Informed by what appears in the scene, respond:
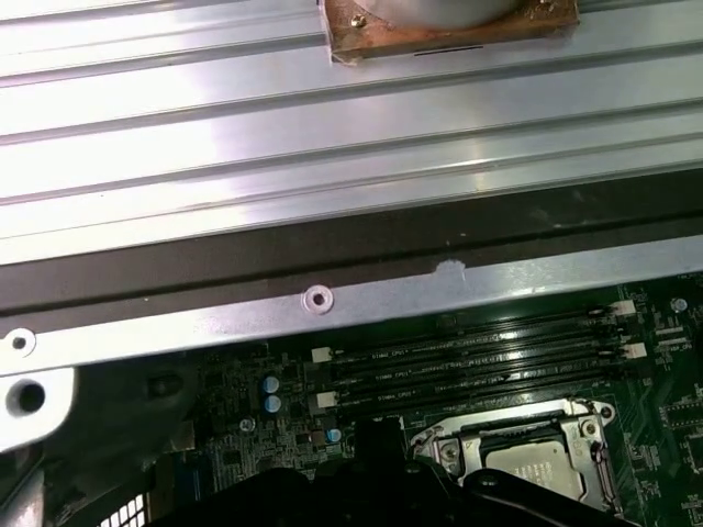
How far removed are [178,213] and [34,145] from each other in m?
0.096

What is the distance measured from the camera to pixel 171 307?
0.073 metres

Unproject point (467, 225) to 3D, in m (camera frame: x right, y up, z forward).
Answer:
(0.020, 0.008, 0.076)

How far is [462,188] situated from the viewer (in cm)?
26.0

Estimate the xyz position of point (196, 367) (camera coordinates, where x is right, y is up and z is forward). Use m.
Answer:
(-0.060, -0.038, 0.170)

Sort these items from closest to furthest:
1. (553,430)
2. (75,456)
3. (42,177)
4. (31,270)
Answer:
(31,270)
(75,456)
(553,430)
(42,177)

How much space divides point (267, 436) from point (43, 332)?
15.8cm

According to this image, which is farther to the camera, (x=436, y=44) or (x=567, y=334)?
(x=436, y=44)

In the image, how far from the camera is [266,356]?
0.219 metres

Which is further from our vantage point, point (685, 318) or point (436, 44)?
point (436, 44)

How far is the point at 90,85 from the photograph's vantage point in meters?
0.266

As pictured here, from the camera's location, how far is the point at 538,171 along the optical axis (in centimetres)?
26.3

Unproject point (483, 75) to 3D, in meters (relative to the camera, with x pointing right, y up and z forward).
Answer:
(0.085, 0.123, 0.273)

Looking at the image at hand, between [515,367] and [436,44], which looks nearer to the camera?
[515,367]

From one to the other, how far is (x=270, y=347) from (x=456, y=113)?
0.587 ft

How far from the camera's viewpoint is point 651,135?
0.268 metres

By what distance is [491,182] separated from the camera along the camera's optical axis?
0.261 meters

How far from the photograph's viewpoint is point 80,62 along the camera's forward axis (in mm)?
269

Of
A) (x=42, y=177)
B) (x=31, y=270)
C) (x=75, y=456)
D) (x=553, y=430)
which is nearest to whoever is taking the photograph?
(x=31, y=270)

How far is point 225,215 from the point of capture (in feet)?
0.835

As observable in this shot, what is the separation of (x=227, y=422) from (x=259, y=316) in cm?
16.2

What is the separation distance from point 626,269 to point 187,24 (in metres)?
0.297

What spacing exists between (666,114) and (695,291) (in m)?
0.118
